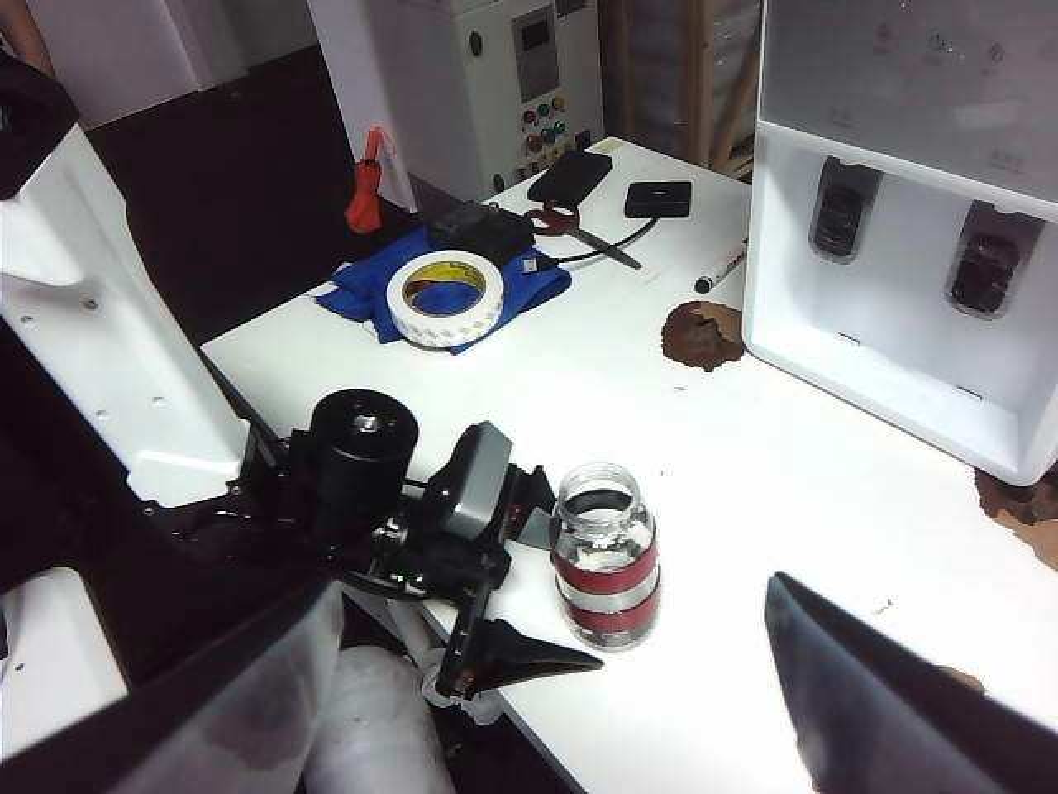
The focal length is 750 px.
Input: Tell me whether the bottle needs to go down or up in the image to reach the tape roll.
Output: up
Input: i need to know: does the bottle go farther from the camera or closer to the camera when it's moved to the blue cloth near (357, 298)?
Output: farther
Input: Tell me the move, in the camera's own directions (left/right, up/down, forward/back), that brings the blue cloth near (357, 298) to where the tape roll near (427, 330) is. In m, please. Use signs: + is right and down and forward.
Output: 0.087, 0.041, -0.091
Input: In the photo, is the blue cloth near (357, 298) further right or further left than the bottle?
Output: left
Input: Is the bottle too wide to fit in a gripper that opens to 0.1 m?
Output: No
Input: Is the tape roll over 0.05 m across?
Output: Yes
